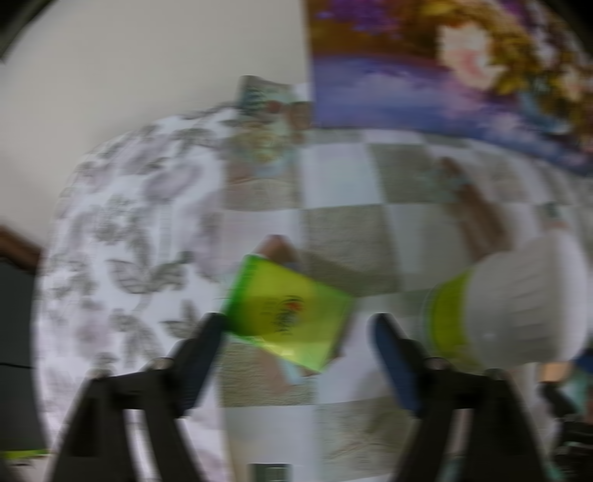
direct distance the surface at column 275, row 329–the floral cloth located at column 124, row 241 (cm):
16.7
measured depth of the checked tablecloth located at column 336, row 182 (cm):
17.6
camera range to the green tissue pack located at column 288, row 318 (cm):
11.3
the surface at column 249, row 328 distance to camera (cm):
11.1
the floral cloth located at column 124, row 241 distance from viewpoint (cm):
17.5
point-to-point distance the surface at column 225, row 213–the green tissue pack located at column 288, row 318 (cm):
7.9
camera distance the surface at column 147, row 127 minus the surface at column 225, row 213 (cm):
9.1
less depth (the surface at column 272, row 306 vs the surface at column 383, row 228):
surface at column 272, row 306
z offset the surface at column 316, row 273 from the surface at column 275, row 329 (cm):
3.8
